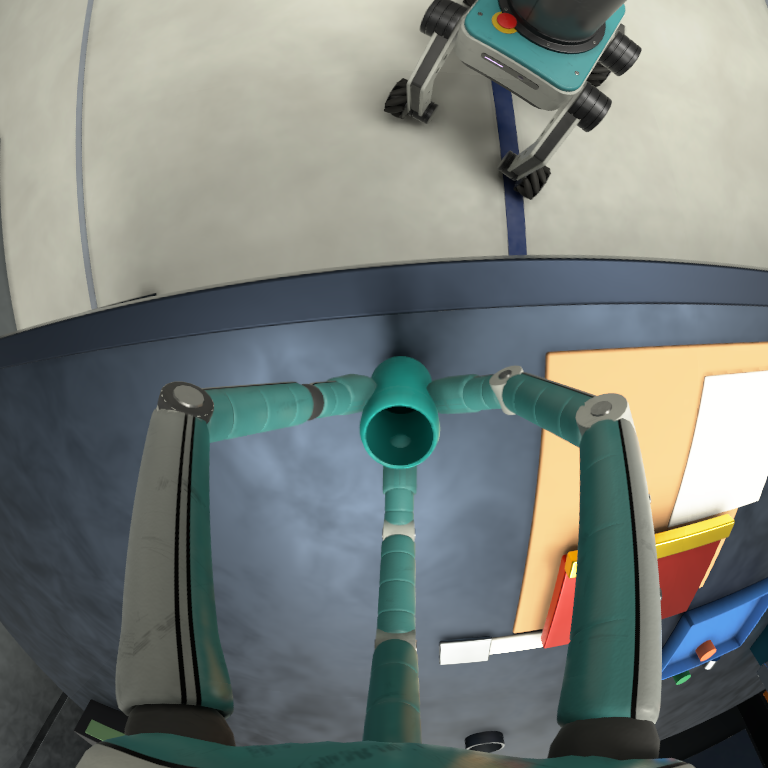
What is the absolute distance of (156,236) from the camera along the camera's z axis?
0.968 m

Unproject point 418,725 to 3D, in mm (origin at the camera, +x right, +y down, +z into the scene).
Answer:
(9, 91, 79)

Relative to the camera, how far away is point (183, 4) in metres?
0.708

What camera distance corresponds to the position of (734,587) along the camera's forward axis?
27.2 cm

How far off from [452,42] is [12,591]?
117.2 cm

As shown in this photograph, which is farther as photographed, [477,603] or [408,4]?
[408,4]

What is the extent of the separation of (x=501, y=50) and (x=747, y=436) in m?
0.634

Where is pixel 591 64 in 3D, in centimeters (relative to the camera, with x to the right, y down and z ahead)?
(34.7, -53.4, 45.2)

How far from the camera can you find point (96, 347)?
21.0cm

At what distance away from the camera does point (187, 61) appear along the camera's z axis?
78.6cm

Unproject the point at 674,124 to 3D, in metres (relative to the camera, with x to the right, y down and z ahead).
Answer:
(0.850, -0.760, 0.773)

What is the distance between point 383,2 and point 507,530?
1221 mm

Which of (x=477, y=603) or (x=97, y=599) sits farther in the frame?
(x=97, y=599)

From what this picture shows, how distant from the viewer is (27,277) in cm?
101.3

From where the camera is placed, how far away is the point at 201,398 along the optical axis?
9.2cm

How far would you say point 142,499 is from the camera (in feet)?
0.200

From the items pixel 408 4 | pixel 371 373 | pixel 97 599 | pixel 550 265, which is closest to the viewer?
pixel 550 265

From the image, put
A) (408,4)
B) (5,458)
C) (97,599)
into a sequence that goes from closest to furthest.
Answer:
(5,458) → (97,599) → (408,4)

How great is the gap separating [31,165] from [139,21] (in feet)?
2.060

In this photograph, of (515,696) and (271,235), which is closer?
(515,696)

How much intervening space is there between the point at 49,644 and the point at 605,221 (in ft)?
5.028

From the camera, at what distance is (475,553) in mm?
252

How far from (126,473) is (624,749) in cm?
31.1
